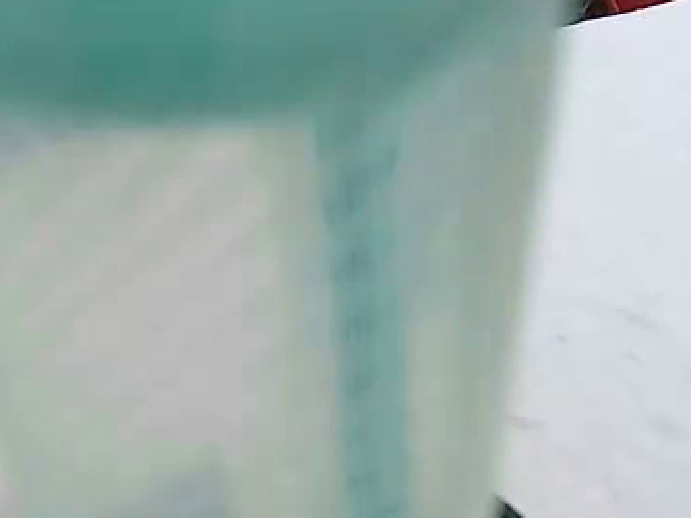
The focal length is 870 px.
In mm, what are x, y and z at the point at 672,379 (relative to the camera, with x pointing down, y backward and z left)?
(40, -298, -108)

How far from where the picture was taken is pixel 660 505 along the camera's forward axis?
255mm

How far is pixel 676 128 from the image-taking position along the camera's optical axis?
0.450 m

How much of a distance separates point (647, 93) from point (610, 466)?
0.902ft

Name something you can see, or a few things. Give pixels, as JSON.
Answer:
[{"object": "pouch", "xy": [237, 281]}]

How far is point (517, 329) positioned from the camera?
0.305 m

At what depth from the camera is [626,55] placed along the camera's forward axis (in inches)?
20.74

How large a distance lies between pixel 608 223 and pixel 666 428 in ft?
0.390

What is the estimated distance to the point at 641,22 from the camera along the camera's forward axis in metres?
0.572

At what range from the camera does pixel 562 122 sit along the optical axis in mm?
453

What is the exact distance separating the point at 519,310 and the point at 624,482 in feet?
0.249

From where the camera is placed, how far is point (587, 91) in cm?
48.6

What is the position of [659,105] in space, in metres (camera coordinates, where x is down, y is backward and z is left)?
(-0.078, -0.470, -0.159)

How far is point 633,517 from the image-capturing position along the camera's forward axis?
25.1 cm
